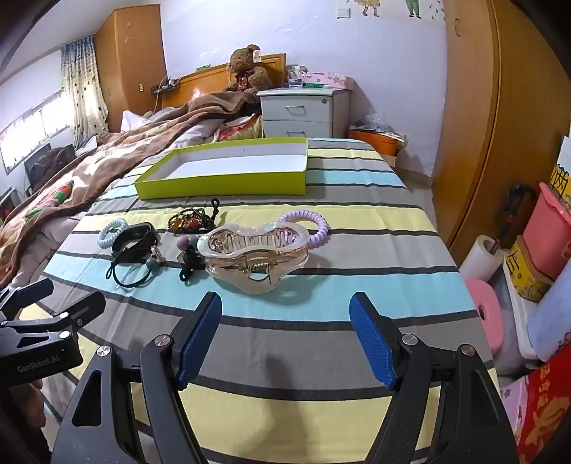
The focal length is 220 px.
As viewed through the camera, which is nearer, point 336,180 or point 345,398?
point 345,398

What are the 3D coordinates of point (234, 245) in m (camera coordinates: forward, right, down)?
(0.175, -0.040, 0.004)

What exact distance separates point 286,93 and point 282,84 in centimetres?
42.4

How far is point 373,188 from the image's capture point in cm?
28.5

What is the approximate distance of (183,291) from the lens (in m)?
0.178

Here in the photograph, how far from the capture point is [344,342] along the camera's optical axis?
0.450 ft

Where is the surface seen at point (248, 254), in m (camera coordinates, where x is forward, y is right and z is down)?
(0.159, -0.026, 0.011)

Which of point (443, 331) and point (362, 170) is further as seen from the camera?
point (362, 170)

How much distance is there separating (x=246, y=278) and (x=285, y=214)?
0.105 m

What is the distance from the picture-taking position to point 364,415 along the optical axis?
96 millimetres

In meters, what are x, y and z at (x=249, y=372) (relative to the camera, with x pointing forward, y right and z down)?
(0.126, -0.023, 0.088)

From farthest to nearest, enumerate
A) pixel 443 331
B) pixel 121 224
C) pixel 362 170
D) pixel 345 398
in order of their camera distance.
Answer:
pixel 362 170 → pixel 121 224 → pixel 443 331 → pixel 345 398

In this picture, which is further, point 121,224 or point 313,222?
point 121,224

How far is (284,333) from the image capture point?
0.481 feet

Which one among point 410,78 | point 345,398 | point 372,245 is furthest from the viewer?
point 410,78

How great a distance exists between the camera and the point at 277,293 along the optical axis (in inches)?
6.82

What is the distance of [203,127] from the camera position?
0.875 m

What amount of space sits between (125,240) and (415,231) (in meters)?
0.358

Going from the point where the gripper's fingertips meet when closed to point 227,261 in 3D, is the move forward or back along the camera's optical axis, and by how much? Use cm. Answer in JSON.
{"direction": "forward", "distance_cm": 3.5}

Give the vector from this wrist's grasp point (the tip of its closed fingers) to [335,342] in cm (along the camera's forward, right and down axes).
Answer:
(0.9, 3.5, 3.5)

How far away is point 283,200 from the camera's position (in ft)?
0.894

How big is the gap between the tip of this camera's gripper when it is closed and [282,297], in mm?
42

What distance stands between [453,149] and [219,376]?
1127 mm

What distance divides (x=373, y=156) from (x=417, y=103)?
3.694ft

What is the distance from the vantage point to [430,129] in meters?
1.037

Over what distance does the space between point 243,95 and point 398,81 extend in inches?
37.70

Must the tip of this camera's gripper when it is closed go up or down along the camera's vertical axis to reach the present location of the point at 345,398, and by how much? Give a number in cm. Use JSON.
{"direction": "down", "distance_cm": 6.2}
